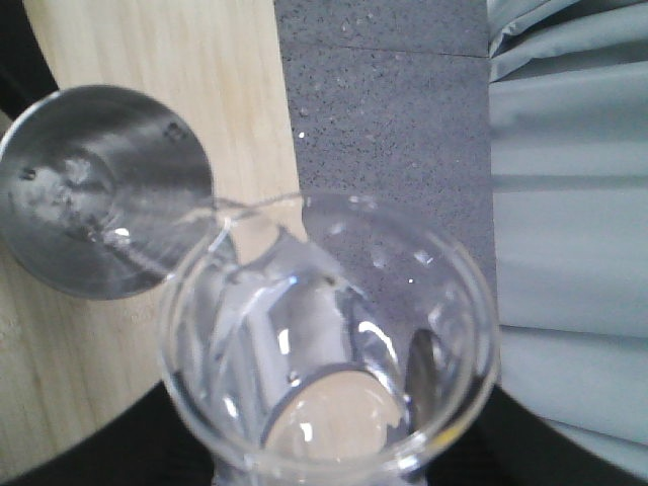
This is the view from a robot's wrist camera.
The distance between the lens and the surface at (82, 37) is 0.23 metres.
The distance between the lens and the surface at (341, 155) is 0.39 metres.
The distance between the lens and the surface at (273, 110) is 0.31 metres.
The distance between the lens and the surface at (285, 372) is 0.11 metres.
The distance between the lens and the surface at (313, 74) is 0.36 metres.
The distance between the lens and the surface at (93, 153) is 0.11 metres.
